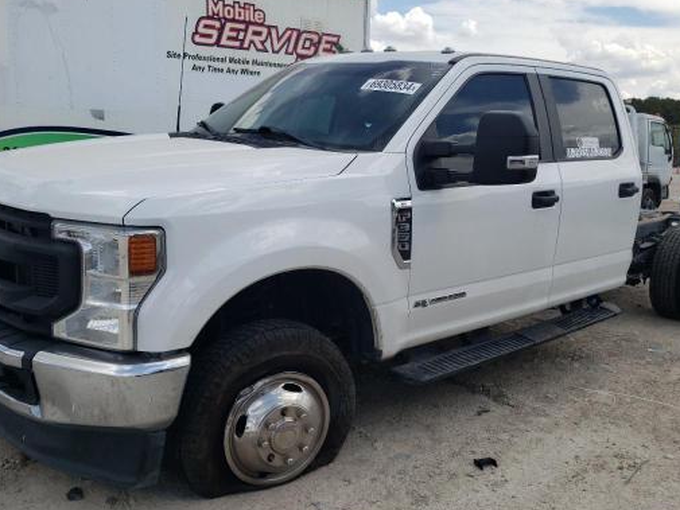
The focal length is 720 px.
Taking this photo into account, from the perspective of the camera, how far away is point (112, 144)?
3659mm

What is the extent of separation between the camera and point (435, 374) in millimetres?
3567

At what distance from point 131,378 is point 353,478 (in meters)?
1.24

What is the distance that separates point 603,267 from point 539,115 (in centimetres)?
119

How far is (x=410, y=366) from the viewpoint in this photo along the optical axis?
11.9 ft

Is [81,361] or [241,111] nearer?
[81,361]

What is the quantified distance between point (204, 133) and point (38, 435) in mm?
1948

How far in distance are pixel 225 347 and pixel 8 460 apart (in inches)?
51.9

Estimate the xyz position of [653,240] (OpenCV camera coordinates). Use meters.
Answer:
(2.63, -0.13, 6.07)

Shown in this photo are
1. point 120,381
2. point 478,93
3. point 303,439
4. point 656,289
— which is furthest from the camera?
point 656,289

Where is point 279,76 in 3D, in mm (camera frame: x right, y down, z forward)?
(-374, -1104, 4407)

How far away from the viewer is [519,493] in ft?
10.6

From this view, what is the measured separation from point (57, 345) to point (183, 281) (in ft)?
1.78

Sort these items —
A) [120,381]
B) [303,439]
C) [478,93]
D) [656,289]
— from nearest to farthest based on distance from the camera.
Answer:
[120,381] → [303,439] → [478,93] → [656,289]

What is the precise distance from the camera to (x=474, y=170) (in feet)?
10.8

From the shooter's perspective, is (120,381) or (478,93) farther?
(478,93)

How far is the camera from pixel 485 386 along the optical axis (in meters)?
4.50

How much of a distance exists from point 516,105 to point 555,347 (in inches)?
81.1

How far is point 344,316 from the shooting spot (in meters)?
3.51

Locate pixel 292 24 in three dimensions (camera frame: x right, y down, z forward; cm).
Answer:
(-55, -269, 834)

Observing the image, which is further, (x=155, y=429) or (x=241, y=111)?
(x=241, y=111)

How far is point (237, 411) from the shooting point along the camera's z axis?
2.90 meters

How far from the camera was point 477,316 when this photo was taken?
12.8 ft
